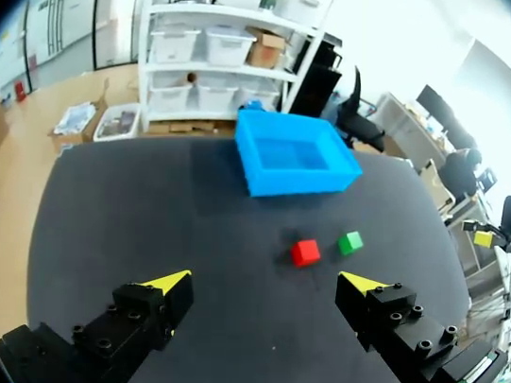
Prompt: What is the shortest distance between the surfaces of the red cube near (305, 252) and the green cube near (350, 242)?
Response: around 7 cm

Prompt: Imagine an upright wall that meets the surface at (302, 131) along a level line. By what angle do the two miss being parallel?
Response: around 4 degrees

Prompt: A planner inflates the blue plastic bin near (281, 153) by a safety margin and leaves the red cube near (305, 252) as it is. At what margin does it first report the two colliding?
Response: around 10 cm

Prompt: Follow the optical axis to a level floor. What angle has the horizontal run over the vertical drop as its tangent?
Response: around 40 degrees

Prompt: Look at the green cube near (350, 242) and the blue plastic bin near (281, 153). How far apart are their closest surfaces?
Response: around 10 cm

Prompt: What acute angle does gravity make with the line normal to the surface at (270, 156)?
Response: around 2 degrees

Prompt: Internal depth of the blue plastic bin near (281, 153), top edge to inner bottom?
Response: around 7 cm

